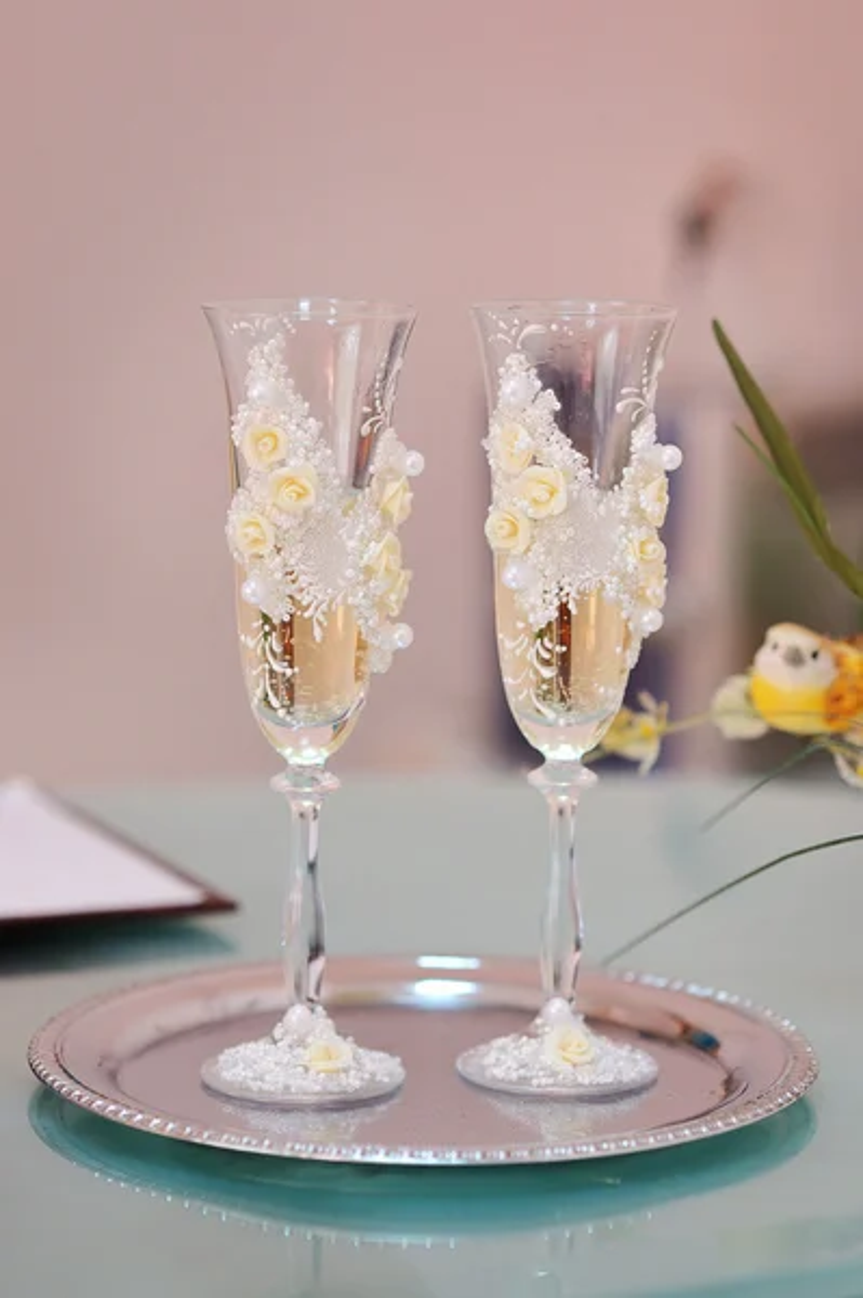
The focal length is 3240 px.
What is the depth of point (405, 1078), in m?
0.994
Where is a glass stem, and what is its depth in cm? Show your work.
Pixel: (561, 879)
Endpoints: (561, 998), (563, 762)
Apparent size = √((563 − 561)² + (998 − 762)²) = 236 px
Physical size ≈ 7.4 cm
Depth = focal length × physical size / apparent size = 3240 × 7.4 / 236 = 101.6 cm
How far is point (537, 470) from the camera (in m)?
0.974
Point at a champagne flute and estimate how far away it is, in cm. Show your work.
Pixel: (314, 617)
Endpoints: (301, 1104), (321, 299)
Apparent size = √((321 − 301)² + (1104 − 299)²) = 805 px
Physical size ≈ 24.3 cm
Depth = focal length × physical size / apparent size = 3240 × 24.3 / 805 = 97.8 cm
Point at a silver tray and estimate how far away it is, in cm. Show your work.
Pixel: (431, 1035)
Endpoints: (29, 1054), (814, 1067)
Apparent size = √((814 − 29)² + (1067 − 1054)²) = 785 px
Physical size ≈ 24.5 cm
Depth = focal length × physical size / apparent size = 3240 × 24.5 / 785 = 101.1 cm
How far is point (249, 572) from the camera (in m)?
0.977
